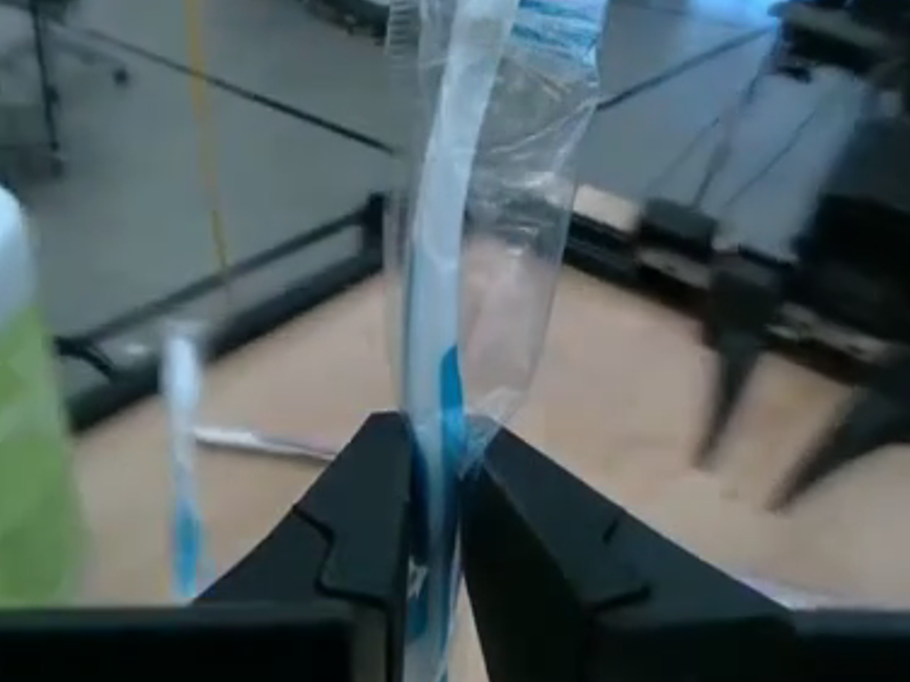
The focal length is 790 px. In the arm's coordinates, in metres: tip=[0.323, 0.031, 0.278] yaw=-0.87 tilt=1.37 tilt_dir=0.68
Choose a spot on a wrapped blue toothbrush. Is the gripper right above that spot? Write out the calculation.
Wrapped blue toothbrush: at (453, 226)
Where the gripper would land: (429, 442)
Error right in the image ~ -0.002 m
Error up in the image ~ 0.004 m
Image right, in the arm's axes = (cos(yaw), sin(yaw)) = (cos(-0.87), sin(-0.87)) = (0.645, -0.764)
Image up, in the arm's axes = (-sin(yaw), cos(yaw)) = (0.764, 0.645)
Move = error right * image right + error up * image up = -0.002 * (0.645, -0.764) + 0.004 * (0.764, 0.645) = (0.002, 0.004) m
New position = tip + move = (0.323, 0.031) + (0.002, 0.004) = (0.325, 0.035) m
Length of the move = sqrt(0.002**2 + 0.004**2) = 0.004 m
Lined up (within 0.02 m)? 0.004 < 0.02, so yes
